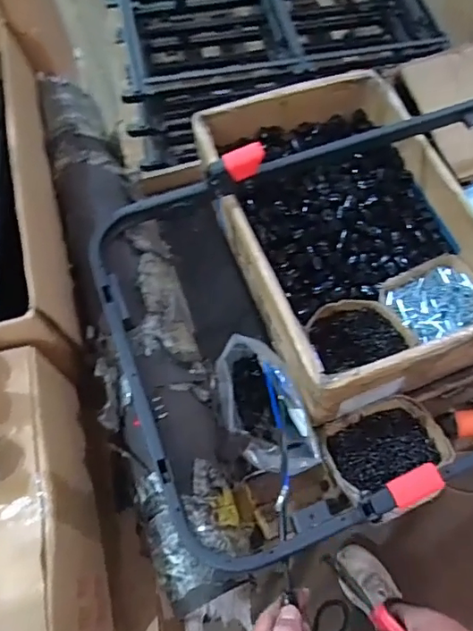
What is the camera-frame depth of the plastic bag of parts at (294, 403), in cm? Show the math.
Opposite edges: (229, 338), (297, 474)
Real span across the view: about 22.4 cm
Span in pixels = sqrt((297 - 229)^2 + (474 - 338)^2) = 152 px
Focal length: about 510 px
Distance = focal length * real span / span in pixels = 510 * 22.4 / 152 = 75.2 cm
